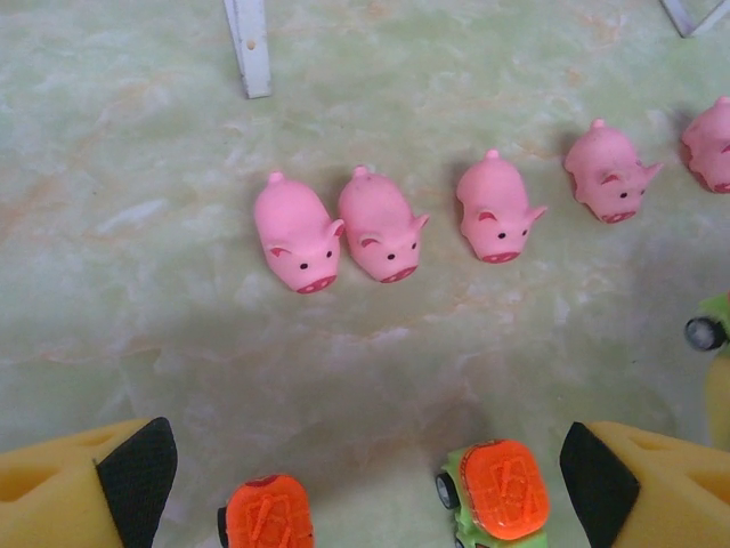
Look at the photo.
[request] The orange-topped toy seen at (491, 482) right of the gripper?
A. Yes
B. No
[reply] A. Yes
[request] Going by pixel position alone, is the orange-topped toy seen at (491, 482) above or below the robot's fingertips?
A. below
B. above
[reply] A. below
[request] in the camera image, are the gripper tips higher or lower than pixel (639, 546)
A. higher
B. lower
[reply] A. higher
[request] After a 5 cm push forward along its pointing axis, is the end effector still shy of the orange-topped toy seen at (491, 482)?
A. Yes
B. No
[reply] B. No
